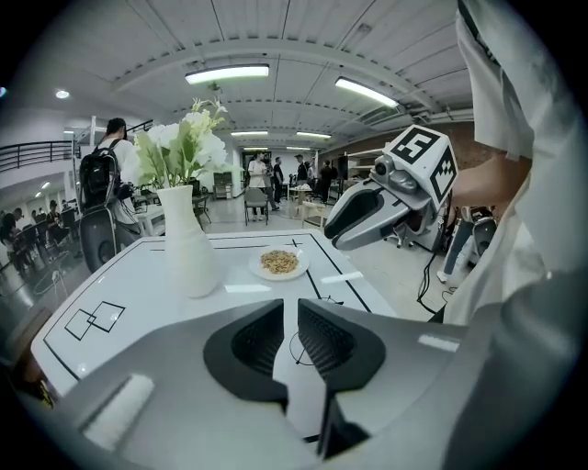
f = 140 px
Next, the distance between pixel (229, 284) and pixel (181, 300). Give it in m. 0.107 m
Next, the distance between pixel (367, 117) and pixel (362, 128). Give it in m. 0.784 m
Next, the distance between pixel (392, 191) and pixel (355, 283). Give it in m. 0.220 m
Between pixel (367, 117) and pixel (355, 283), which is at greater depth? pixel (367, 117)
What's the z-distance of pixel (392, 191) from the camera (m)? 0.148 m
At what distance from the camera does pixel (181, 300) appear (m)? 0.219 m
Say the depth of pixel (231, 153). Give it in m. 4.603 m
